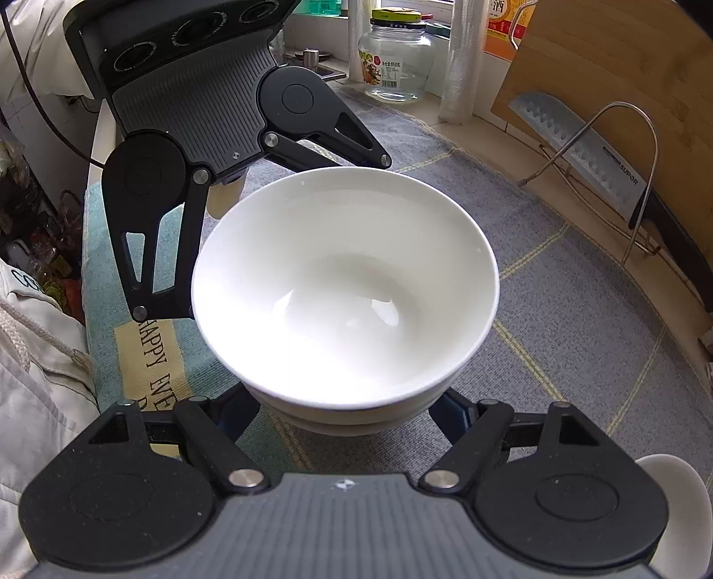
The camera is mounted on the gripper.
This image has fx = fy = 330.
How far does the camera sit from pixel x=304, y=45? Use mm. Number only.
654
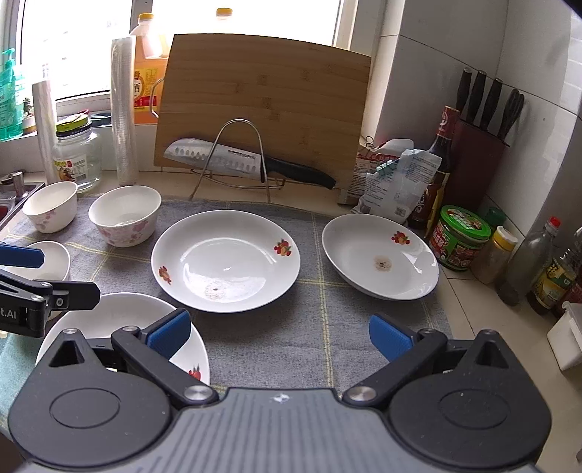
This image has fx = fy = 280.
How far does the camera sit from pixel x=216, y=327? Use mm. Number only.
281
